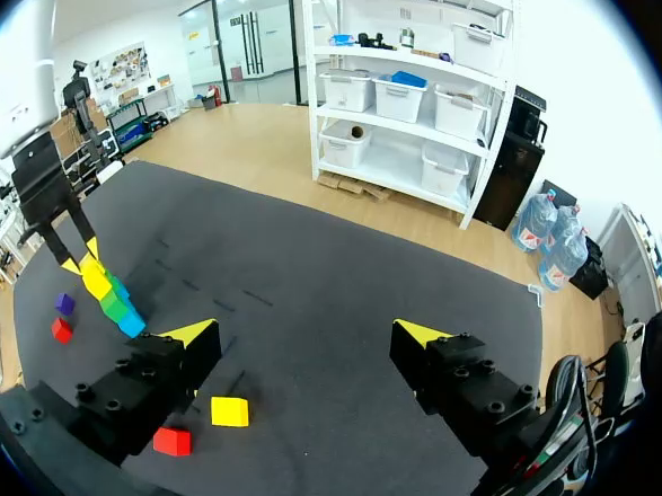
> how far away is the surface at (386,348) from the camera in this shot
[cm] Number only.
25
> How distant is the surface at (355,207) from the surface at (433,157)? [cm] Number only.
62
> Is it the surface at (446,56) or the surface at (433,157) that's farther from the camera?
surface at (433,157)
> In terms of depth, which comes first from the camera: the surface at (364,410) or the surface at (425,114)?
surface at (364,410)
